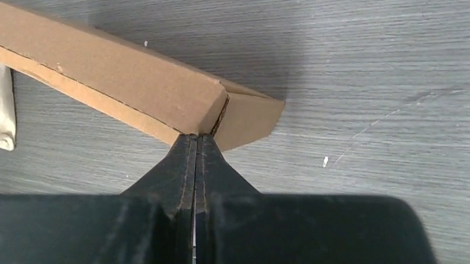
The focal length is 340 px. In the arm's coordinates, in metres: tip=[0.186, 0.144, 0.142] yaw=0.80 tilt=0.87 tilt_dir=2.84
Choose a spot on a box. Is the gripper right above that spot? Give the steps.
Box: at (167, 99)
Going straight down, the gripper lands at: (231, 124)
Offset right in the image ≈ -0.014 m
Offset up in the image ≈ 0.017 m
Image right, in the arm's axes = (cos(yaw), sin(yaw)) = (cos(0.80), sin(0.80)) = (0.697, 0.717)
Image up, in the arm's axes = (-sin(yaw), cos(yaw)) = (-0.717, 0.697)
Move = offset right × image right + offset up × image up = -0.014 × (0.697, 0.717) + 0.017 × (-0.717, 0.697) = (-0.022, 0.002) m
Goal = tip + move = (0.186, 0.144) + (-0.022, 0.002) = (0.164, 0.146) m
Length of the move = √((-0.022)² + 0.002²) = 0.022 m
Lined up (within 0.02 m)? 0.022 ≥ 0.02, so no
